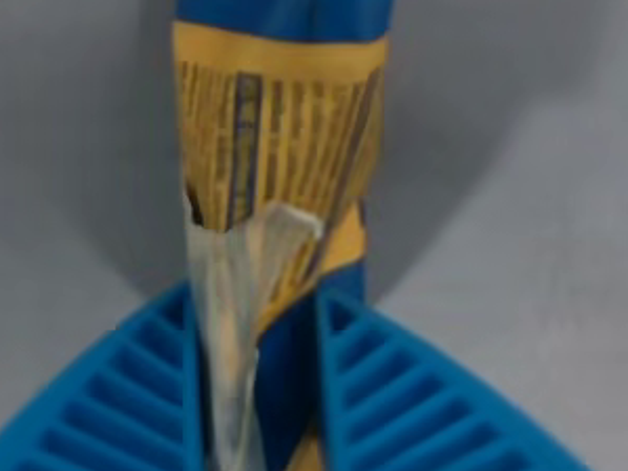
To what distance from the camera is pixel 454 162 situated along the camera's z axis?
200 mm

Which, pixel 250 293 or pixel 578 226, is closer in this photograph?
pixel 250 293

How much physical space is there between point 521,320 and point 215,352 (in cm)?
6.5

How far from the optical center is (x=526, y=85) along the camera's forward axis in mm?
196

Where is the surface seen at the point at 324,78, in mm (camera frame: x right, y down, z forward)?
(1, -18, 151)

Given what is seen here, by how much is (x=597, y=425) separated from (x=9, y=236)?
0.344 feet

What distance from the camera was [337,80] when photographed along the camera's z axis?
152mm

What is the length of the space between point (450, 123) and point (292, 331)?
4.3 cm

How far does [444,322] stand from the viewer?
21.1cm

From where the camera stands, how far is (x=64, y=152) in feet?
0.641

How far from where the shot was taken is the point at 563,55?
0.637ft

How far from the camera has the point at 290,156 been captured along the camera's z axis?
6.12 inches

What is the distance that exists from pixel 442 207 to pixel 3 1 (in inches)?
2.91

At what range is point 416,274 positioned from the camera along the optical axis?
0.680 ft

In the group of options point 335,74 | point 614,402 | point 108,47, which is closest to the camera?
point 335,74

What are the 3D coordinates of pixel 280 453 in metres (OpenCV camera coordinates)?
(-0.005, 0.032, 0.184)

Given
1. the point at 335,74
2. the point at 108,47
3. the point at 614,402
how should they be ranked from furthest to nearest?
1. the point at 614,402
2. the point at 108,47
3. the point at 335,74

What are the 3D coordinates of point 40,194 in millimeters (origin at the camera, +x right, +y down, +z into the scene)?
(-43, -6, 198)

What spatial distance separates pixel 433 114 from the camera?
0.645 ft

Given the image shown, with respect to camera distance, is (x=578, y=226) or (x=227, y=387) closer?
(x=227, y=387)
